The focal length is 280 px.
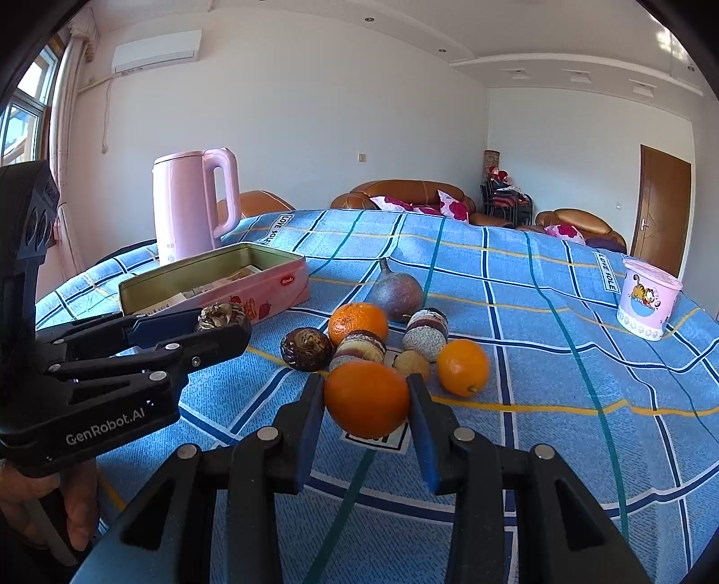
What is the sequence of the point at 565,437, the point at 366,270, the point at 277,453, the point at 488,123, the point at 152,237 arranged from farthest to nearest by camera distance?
1. the point at 488,123
2. the point at 152,237
3. the point at 366,270
4. the point at 565,437
5. the point at 277,453

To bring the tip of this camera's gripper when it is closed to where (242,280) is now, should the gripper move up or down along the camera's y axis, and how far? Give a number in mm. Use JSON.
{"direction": "up", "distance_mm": 62}

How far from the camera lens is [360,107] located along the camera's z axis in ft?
7.646

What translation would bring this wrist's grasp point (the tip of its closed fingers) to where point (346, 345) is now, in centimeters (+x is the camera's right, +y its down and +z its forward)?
(-1.1, -1.4, 4.5)

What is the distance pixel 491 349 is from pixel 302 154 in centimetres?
259.1

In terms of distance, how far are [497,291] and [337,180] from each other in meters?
2.605

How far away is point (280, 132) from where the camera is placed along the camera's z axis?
79.70 inches

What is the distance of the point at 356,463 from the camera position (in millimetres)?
126

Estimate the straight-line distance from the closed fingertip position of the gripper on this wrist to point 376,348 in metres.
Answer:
0.048

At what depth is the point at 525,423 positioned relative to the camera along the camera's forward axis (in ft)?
0.458

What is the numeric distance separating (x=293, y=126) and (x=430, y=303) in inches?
99.81

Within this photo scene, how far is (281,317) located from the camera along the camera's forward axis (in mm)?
262

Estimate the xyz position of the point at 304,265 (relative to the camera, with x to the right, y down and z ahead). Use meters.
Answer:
(-0.061, -0.047, 0.284)

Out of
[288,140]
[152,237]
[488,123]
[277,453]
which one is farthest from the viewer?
[488,123]

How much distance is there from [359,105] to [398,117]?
545 millimetres

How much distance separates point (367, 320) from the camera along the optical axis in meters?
0.198

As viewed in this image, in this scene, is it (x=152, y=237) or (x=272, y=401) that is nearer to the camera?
(x=272, y=401)

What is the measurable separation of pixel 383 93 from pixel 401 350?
10.772 ft

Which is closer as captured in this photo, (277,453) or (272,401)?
(277,453)

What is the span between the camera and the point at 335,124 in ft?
7.480

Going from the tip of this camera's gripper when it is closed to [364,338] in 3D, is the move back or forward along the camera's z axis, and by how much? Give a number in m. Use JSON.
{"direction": "forward", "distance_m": 0.050}

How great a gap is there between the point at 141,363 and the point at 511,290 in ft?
1.216

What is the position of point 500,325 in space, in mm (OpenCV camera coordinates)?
(133, 16, 244)

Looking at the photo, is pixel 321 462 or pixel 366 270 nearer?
pixel 321 462

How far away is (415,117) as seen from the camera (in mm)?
2737

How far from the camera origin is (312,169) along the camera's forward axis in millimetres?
2352

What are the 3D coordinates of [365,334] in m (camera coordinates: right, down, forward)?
(0.002, 0.016, 0.183)
